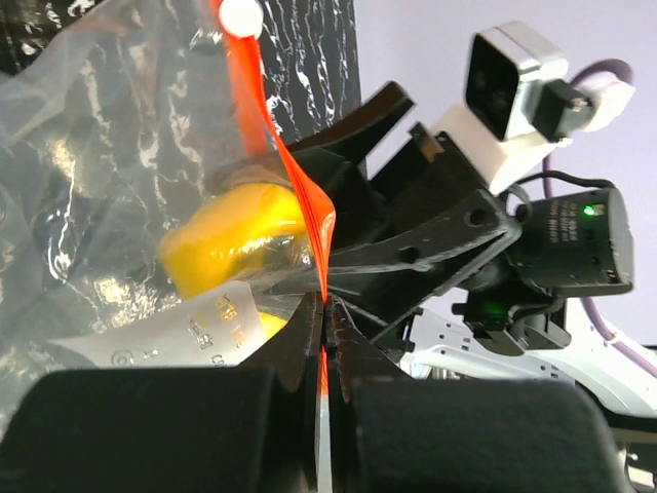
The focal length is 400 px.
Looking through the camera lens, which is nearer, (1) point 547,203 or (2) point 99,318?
(1) point 547,203

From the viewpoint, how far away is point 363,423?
0.03 metres

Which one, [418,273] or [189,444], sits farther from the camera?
[418,273]

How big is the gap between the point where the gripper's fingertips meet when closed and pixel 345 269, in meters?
0.03

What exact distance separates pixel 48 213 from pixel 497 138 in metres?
0.28

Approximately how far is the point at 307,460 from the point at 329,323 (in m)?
0.05

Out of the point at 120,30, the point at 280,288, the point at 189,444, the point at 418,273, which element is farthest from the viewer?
the point at 120,30

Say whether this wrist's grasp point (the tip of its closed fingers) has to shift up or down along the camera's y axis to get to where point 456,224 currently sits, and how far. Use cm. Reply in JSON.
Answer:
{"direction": "up", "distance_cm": 3.0}

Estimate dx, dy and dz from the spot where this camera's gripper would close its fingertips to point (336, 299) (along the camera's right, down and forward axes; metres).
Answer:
(0.004, -0.002, -0.008)

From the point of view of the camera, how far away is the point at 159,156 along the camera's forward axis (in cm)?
29.6

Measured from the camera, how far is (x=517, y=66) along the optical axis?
16.5cm

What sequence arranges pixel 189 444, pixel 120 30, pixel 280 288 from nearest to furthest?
pixel 189 444, pixel 280 288, pixel 120 30

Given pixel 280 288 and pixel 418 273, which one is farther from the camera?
pixel 418 273

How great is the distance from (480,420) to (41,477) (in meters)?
0.03

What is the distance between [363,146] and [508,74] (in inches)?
3.27

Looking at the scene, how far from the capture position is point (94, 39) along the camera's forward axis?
0.894ft

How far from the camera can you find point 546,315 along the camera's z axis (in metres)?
0.30

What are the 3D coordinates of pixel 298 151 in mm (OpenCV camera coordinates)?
(-17, -53, 216)

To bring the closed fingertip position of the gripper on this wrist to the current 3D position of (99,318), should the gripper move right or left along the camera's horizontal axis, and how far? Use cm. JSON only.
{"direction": "left", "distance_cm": 16.2}

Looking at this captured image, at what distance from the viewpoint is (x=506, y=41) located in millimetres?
176

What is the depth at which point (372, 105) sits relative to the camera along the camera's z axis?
228mm

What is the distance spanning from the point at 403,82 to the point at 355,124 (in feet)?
1.71

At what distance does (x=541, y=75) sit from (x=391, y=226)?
95 millimetres

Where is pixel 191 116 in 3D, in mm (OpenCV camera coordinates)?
(-101, -98, 291)

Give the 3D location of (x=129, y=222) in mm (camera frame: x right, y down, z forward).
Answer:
(-151, -21, 301)

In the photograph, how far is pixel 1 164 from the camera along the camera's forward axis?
241 millimetres

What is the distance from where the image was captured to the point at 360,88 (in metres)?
0.67
